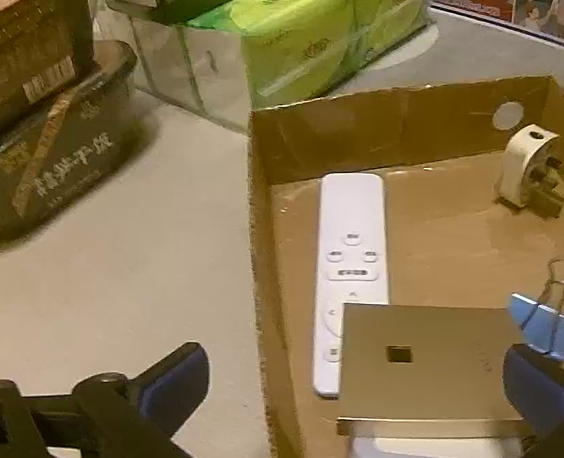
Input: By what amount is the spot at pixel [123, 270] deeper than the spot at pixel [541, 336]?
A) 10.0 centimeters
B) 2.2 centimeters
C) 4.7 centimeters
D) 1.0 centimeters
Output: A) 10.0 centimeters
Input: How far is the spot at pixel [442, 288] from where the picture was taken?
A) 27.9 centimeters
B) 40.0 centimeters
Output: A) 27.9 centimeters
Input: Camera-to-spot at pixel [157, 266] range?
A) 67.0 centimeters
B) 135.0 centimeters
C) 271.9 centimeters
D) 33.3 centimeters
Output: D) 33.3 centimeters
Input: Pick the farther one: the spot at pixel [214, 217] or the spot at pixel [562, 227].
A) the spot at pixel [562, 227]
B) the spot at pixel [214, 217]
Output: B) the spot at pixel [214, 217]
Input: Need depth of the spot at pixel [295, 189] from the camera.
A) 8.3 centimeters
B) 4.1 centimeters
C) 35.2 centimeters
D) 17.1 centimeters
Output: C) 35.2 centimeters
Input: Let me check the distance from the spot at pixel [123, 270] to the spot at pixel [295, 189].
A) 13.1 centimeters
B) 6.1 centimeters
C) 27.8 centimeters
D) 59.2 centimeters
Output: A) 13.1 centimeters
